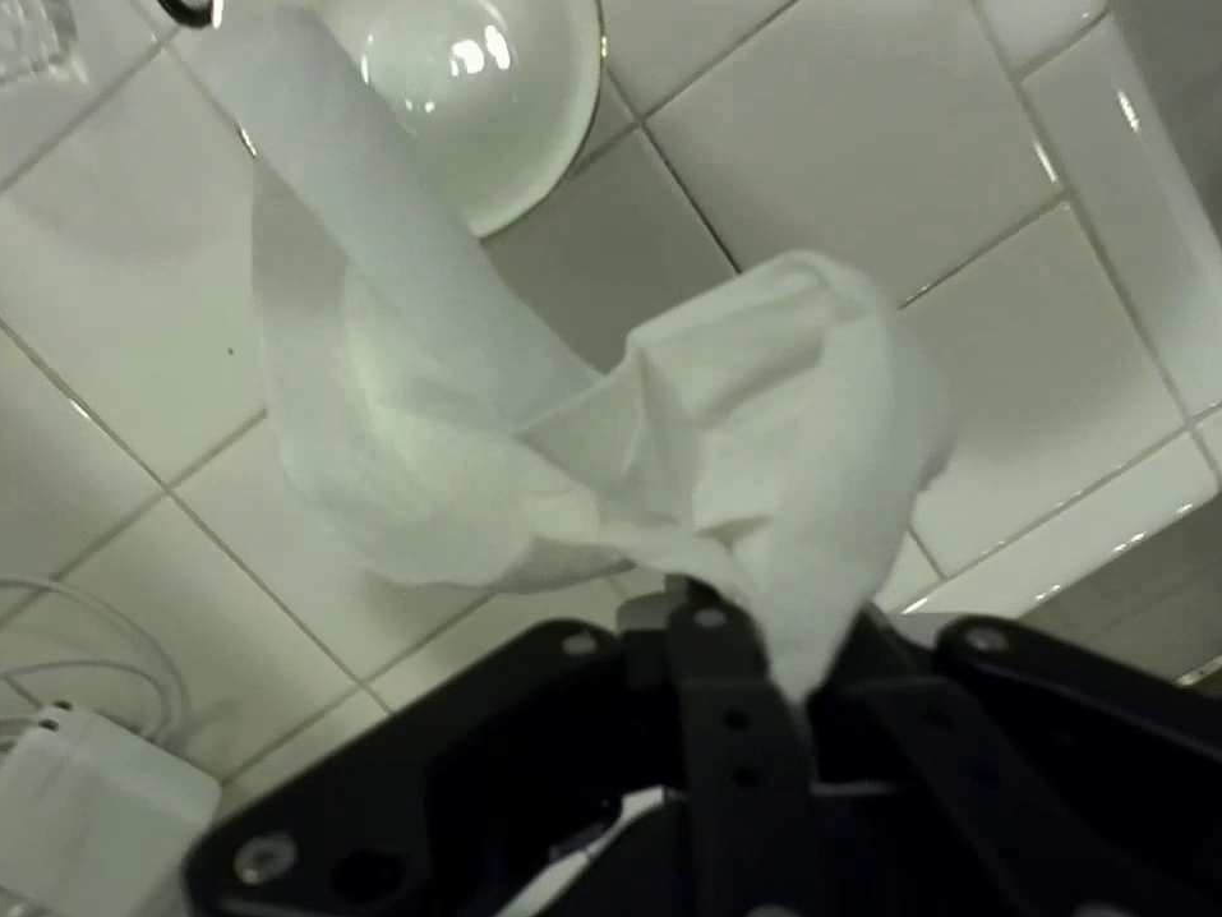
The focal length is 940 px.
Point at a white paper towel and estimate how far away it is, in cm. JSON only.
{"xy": [728, 464], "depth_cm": 15.7}
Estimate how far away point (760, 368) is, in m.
0.156
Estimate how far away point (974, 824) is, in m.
0.082
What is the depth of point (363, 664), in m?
0.396
